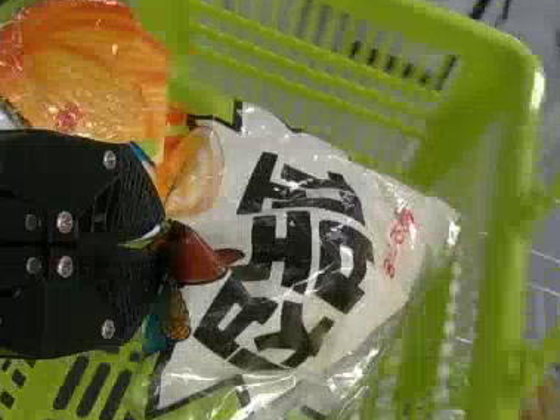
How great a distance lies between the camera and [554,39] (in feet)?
7.339

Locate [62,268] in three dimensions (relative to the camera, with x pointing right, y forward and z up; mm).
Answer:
(-46, 131, -13)

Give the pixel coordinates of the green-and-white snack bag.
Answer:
[297, 259]

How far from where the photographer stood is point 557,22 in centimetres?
230.8

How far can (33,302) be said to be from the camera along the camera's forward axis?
0.405 feet

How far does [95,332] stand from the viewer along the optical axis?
0.142 metres

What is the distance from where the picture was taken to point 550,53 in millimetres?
2175

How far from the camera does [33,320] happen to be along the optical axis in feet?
0.405

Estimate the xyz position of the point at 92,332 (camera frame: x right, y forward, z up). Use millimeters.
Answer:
(-43, 141, -29)

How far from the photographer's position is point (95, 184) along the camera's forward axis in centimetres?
14.1

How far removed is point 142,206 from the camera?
0.525ft
